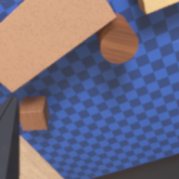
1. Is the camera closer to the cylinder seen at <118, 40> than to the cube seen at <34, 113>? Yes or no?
yes
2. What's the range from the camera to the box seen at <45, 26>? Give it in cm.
I'd say 22.5cm.
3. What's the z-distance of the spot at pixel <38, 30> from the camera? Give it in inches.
8.9in.
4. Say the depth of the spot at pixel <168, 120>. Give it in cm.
Estimated at 40.2cm.
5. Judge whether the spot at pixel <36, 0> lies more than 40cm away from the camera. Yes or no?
no
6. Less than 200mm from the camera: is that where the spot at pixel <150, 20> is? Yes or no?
no
